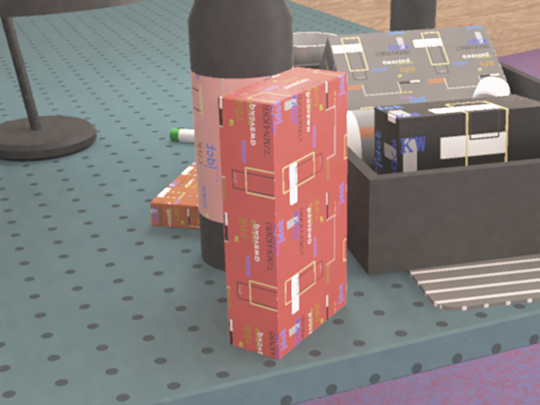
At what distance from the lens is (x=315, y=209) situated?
21.85 inches

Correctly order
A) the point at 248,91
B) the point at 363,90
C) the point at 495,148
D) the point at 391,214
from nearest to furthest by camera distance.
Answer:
the point at 248,91
the point at 391,214
the point at 495,148
the point at 363,90

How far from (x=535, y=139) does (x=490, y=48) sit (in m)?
0.224

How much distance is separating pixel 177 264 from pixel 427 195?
7.83 inches

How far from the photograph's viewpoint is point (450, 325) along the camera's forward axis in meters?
0.587

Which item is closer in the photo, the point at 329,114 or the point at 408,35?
the point at 329,114

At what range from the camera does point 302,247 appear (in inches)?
21.63

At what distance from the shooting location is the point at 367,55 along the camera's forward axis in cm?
89.5

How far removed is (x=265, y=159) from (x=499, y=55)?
5.282 meters

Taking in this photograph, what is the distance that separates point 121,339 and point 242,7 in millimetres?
238

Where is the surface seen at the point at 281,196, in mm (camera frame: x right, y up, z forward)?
(7, 4, 517)

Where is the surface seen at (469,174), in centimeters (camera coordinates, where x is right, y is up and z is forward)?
(14.5, 2.1, 64.2)

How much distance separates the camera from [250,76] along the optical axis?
61.4 centimetres

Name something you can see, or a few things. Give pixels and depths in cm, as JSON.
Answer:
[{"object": "box", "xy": [284, 207], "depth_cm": 52.2}]

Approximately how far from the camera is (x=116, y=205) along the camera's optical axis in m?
0.807

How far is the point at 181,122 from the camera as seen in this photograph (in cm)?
105.7

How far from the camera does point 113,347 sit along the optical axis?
1.874 feet
